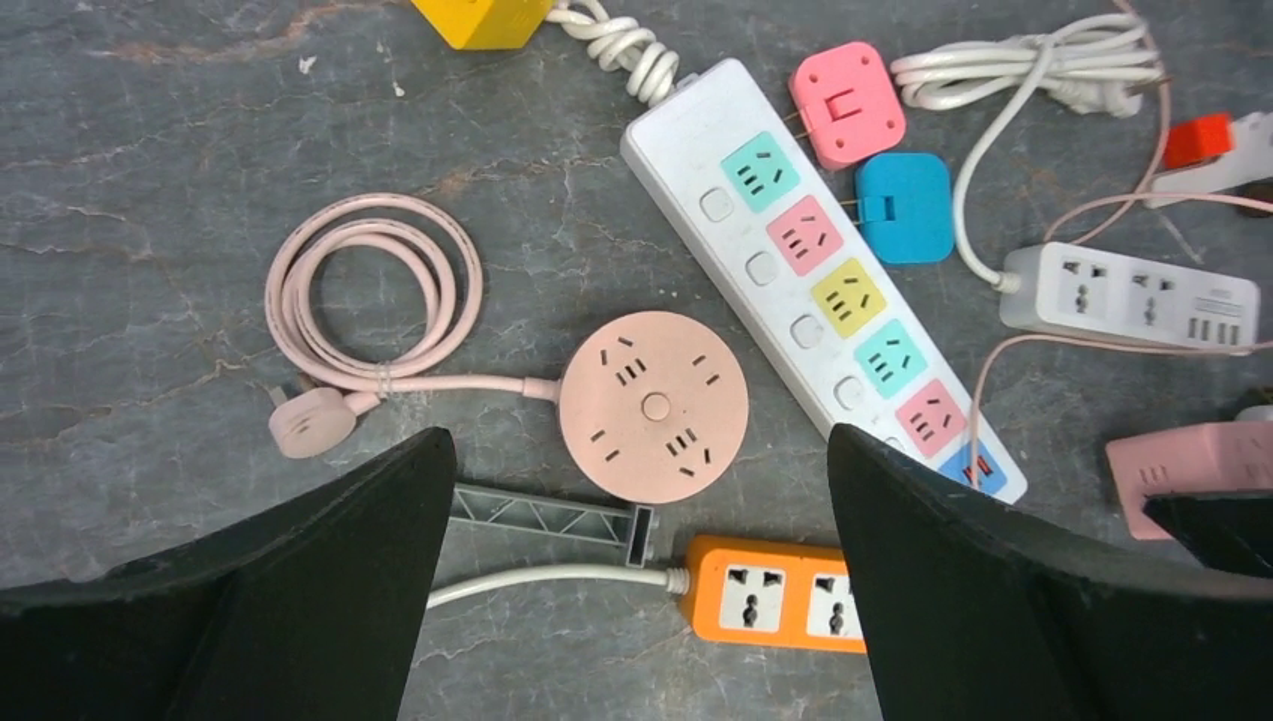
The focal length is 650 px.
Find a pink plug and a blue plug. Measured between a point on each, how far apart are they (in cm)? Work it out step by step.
Pink plug: pixel (841, 86), depth ≈ 37.4 cm
Blue plug: pixel (904, 179), depth ≈ 37.9 cm
Difference in the image plane ≈ 6.5 cm
Depth difference = 37.9 - 37.4 = 0.5 cm
Distance = √(difference in the image plane² + depth difference²) = √(6.5² + 0.5²) = 6.5 cm
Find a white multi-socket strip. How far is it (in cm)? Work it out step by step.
Location: (713, 156)
Edge pixels: (754, 334), (870, 251)
Span in the image = √((870 - 754)² + (334 - 251)²) = 143 px
Actual span ≈ 8.0 cm
Depth = focal length · actual span / span in the image = 650 · 8.0 / 143 = 36.4 cm
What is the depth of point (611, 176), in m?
0.366
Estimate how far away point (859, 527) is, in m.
0.128
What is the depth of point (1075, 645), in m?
0.064
